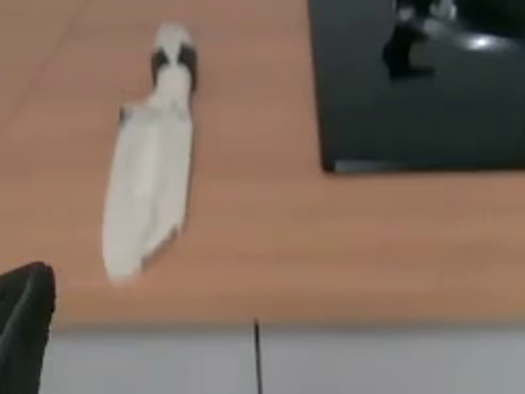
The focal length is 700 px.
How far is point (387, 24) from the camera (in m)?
0.48
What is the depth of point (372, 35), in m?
0.47
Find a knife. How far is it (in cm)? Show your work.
Location: (150, 158)
Edge pixels: (113, 147), (191, 159)
Span in pixels = √((191 - 113)² + (159 - 147)²) = 79 px
Real span ≈ 4.0 cm
Depth = focal length · real span / span in pixels = 700 · 4.0 / 79 = 35.4 cm
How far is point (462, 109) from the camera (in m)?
0.40
